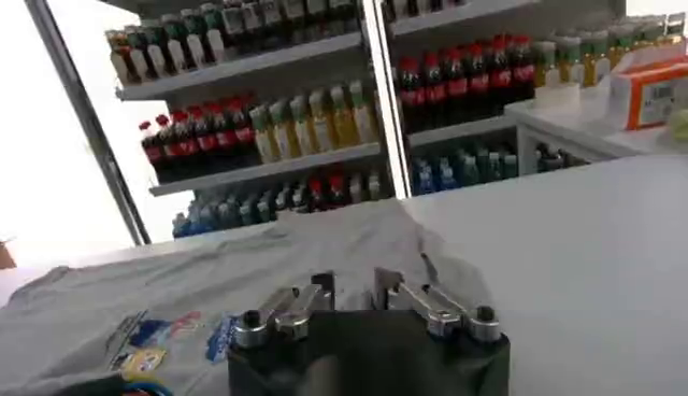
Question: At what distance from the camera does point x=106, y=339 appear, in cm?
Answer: 33.9 cm.

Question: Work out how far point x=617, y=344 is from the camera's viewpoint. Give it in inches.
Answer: 8.8 in.

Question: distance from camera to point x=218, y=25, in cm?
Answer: 119.3 cm.

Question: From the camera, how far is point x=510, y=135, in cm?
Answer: 135.5 cm.

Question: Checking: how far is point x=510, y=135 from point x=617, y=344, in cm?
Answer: 126.7 cm.

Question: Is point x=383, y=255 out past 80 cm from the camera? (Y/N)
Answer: N.

